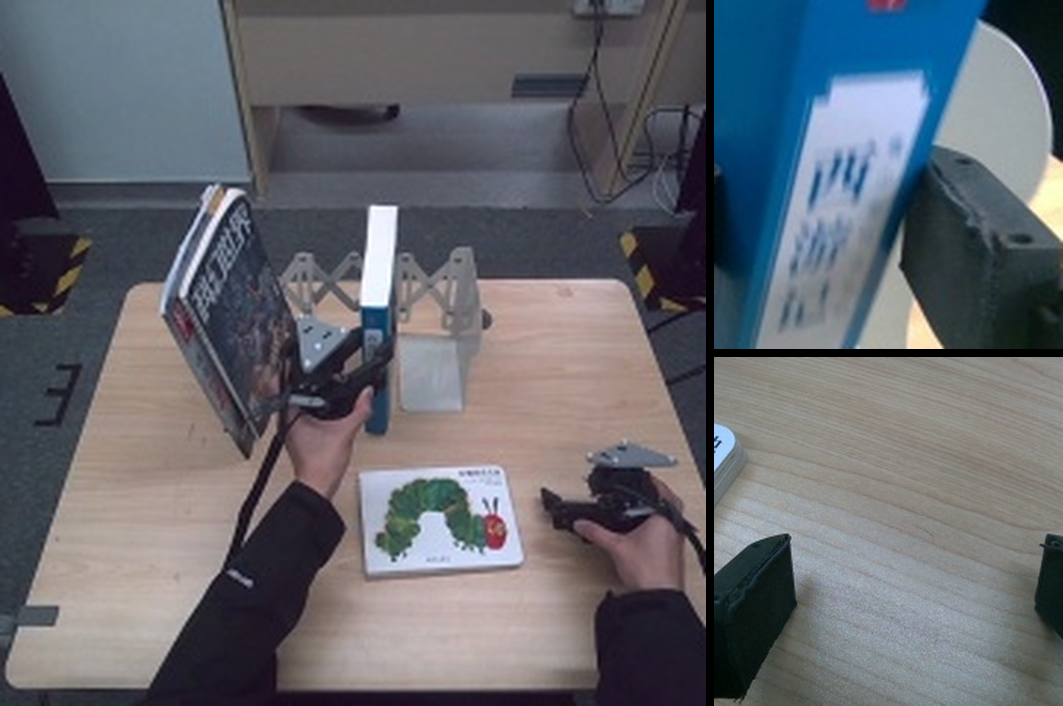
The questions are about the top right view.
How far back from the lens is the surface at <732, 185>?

0.084 m

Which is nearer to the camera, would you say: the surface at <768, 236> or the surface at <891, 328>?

the surface at <768, 236>

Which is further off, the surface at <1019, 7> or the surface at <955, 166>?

the surface at <1019, 7>

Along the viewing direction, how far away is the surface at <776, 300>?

0.088 m

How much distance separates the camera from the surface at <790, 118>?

0.073 m

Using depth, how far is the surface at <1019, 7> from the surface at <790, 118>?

1.400 m

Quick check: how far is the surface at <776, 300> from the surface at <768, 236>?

0.013 m

